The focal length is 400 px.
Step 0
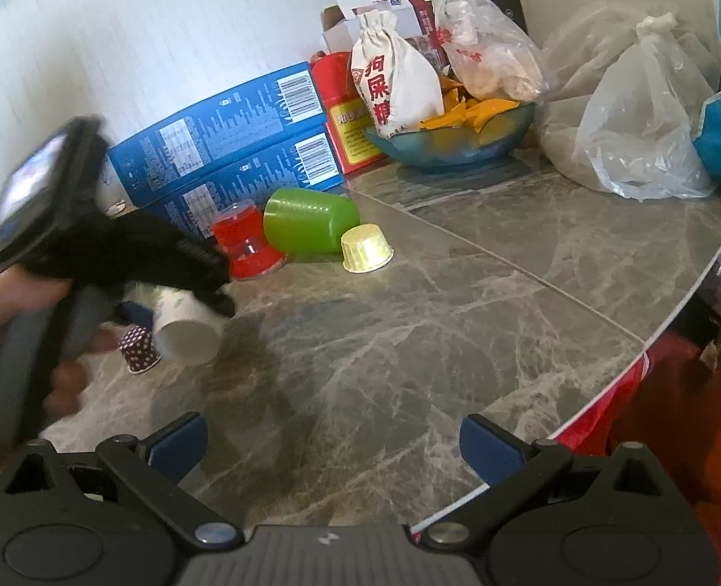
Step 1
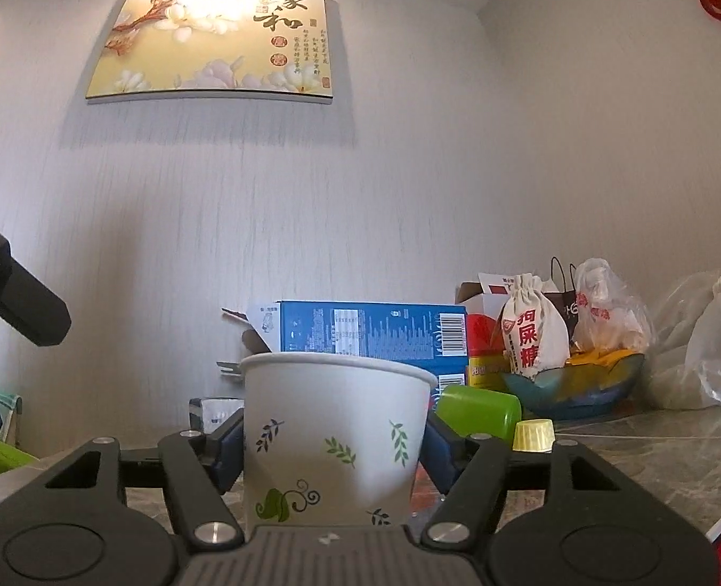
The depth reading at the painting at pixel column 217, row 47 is 94.0 centimetres.
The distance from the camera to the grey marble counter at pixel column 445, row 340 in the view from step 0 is 26.0 centimetres.
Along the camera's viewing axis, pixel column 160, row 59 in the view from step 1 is 87.4 centimetres out.
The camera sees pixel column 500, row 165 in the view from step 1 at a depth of 115.8 centimetres.
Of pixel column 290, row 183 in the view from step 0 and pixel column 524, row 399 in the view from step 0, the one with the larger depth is pixel column 290, row 183 in the view from step 0.
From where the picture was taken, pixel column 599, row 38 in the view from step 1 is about 85.8 centimetres away.
